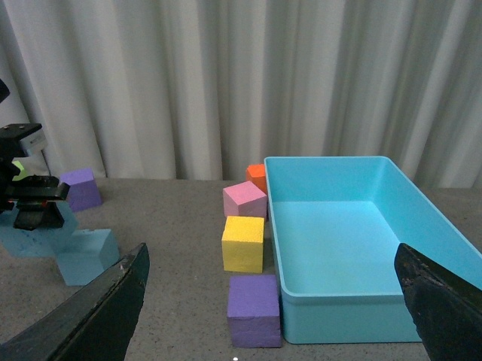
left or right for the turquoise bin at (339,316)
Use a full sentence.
Relative to the end effector, the turquoise bin at (339,316) falls on the right.
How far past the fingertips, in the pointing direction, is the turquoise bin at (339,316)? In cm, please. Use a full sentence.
Moving straight along its axis, the tool tip reaches the level of the turquoise bin at (339,316) after 13 centimetres.
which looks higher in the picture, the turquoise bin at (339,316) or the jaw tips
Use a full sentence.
The jaw tips are higher in the picture.
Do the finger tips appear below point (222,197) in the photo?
Yes.
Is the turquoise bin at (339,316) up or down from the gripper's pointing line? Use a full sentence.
In the tool frame, the vertical direction toward the turquoise bin at (339,316) is down.
